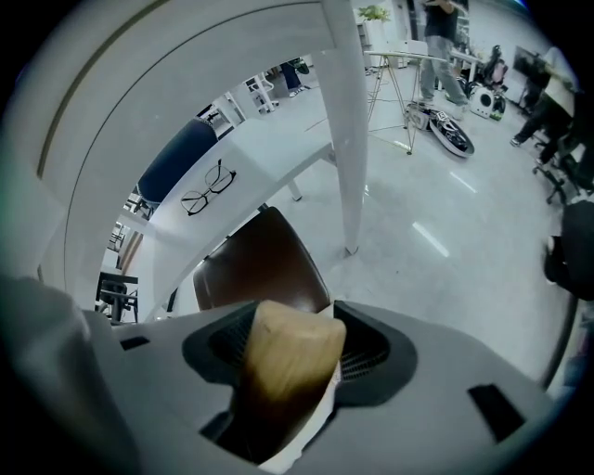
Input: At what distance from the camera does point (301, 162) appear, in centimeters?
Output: 21.0 centimeters
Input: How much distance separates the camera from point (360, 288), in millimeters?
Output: 600 millimeters
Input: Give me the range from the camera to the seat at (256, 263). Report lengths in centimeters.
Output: 36.7 centimeters
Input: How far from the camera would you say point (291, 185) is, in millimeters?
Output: 808 millimeters
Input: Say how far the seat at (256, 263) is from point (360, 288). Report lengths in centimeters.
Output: 49.9 centimeters
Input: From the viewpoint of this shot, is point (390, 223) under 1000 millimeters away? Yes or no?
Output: Yes
